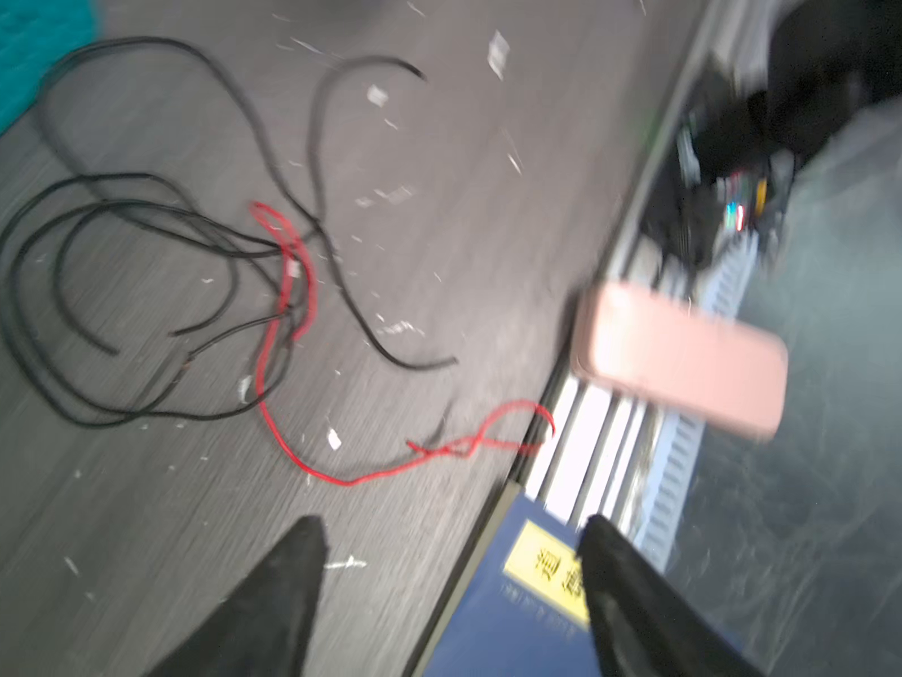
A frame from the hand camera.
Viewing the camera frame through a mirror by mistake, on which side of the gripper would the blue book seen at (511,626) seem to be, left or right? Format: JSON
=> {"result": "left"}
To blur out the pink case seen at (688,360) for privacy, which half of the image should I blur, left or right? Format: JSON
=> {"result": "right"}
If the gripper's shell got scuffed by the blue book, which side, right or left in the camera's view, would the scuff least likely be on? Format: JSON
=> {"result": "left"}
